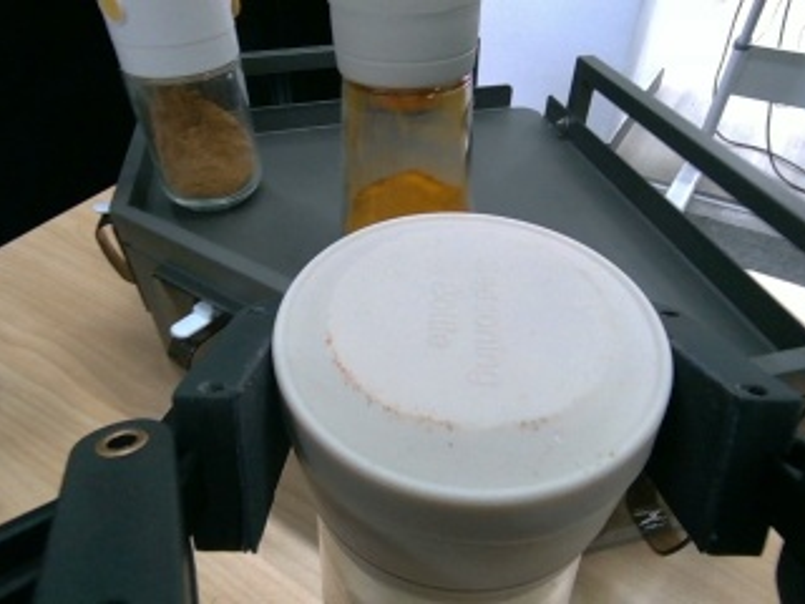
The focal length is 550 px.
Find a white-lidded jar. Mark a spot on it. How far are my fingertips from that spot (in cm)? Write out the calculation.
Where the fingertips would meet: at (450, 334), depth ≈ 11.2 cm
White-lidded jar: at (471, 351), depth ≈ 7.5 cm
Forward = object depth - fingertip depth = 7.5 - 11.2 = -3.7 cm
Right of the fingertips ≈ 0.0 cm
Down from the fingertips ≈ 0.0 cm
Total distance = √(forward² + right² + down²) = √((-3.7)² + 0.0² + 0.0²) = 3.7 cm
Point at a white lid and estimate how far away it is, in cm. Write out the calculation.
Pixel: (172, 33)
Edges: (111, 39), (235, 39)
Apparent size = 235 - 111 = 124 px
Real size ≈ 5.5 cm
Depth = focal length × real size / apparent size = 550 × 5.5 / 124 = 24.4 cm
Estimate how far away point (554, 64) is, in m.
1.90
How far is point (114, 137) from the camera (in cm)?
133.5
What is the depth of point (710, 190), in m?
1.86
